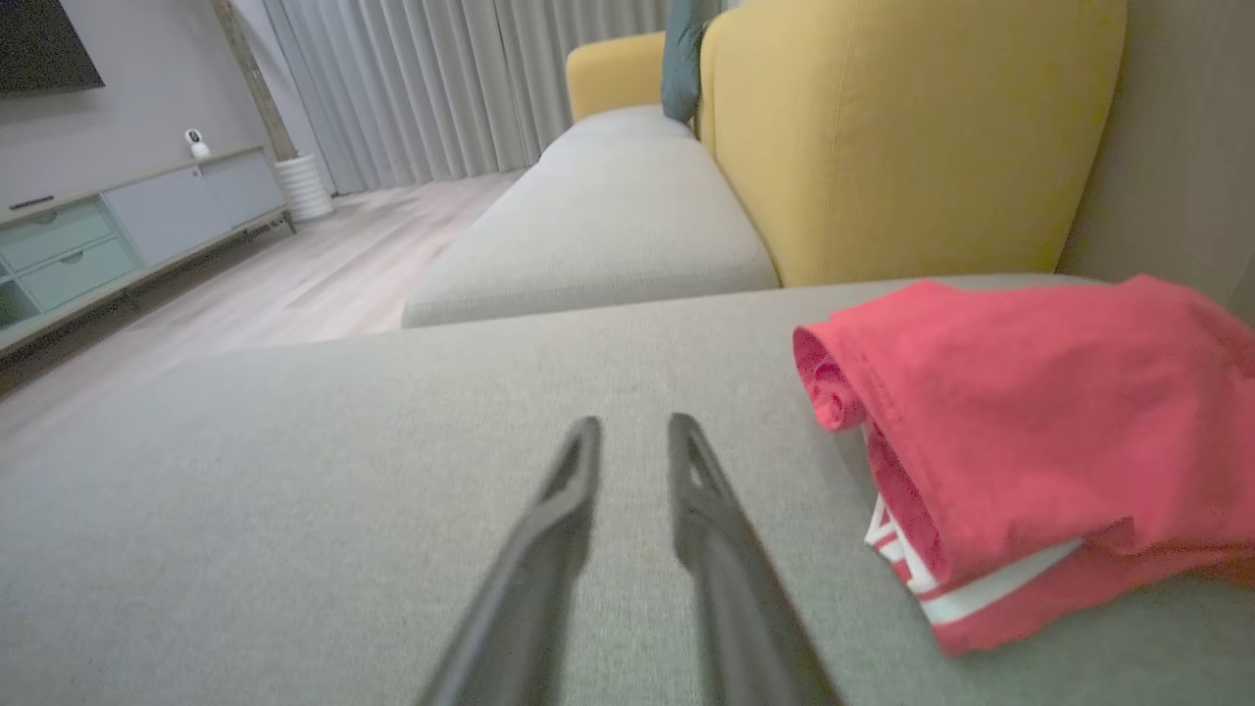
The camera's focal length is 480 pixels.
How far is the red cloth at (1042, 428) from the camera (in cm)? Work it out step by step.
Real size ≈ 14.9 cm
Edges: (1011, 290), (1084, 607)
Size in pixels = √((1084 − 1011)² + (607 − 290)²) = 325 px
Depth = focal length × real size ÷ size in pixels = 480 × 14.9 ÷ 325 = 22.0 cm
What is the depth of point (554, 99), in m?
3.370
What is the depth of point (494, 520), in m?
0.267
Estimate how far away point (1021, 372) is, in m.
0.205
